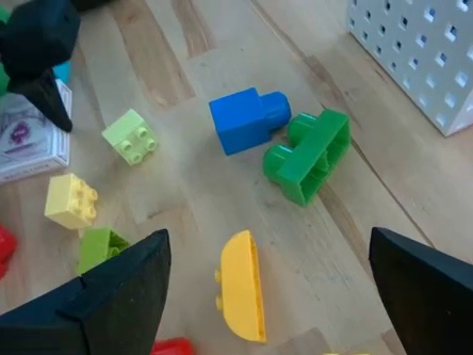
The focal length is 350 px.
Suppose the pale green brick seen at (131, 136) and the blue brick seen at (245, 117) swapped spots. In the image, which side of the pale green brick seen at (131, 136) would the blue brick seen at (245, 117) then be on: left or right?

Left.

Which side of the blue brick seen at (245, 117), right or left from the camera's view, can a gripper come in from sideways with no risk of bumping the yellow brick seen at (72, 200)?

Right.

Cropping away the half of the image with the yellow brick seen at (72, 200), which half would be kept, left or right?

Right.

